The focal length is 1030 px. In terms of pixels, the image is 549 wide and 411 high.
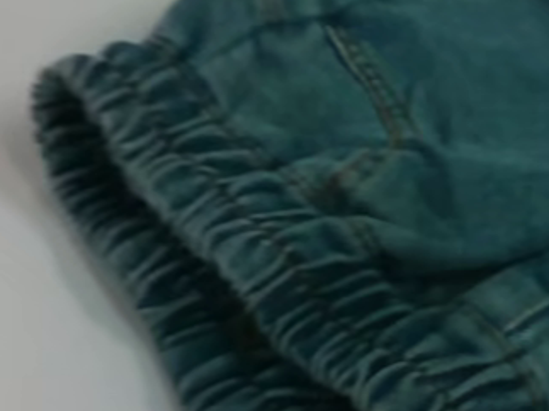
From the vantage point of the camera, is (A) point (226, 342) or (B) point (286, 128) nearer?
(A) point (226, 342)

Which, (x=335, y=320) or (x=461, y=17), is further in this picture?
(x=461, y=17)

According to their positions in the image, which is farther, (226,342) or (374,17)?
(374,17)

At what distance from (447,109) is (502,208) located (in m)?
0.061

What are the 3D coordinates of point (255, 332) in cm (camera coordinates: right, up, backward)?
(-0.5, -3.2, -25.8)

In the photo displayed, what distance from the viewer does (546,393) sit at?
25.2 cm

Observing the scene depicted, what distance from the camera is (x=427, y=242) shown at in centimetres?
27.8

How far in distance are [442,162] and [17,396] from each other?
0.139 metres

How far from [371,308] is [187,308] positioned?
0.156 ft

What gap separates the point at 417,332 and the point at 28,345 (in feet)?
0.314

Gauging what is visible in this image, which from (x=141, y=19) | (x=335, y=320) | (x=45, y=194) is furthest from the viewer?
(x=141, y=19)

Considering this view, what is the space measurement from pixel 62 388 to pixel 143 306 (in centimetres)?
2.9

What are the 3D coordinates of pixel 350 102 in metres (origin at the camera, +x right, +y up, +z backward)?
(0.025, 0.033, -0.337)

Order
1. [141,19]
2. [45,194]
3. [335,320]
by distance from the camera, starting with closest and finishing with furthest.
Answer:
[335,320]
[45,194]
[141,19]

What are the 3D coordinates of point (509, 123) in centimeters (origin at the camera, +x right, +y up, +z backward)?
(8.0, 2.8, -35.1)

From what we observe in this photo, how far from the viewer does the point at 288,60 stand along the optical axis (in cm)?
34.2

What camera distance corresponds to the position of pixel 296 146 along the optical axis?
1.026 feet

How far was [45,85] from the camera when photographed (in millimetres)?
289

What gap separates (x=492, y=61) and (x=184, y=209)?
0.525 ft

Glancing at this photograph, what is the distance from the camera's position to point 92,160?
0.290 meters

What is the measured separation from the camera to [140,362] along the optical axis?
0.262m

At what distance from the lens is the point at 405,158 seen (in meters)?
0.308

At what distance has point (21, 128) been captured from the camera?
1.025ft
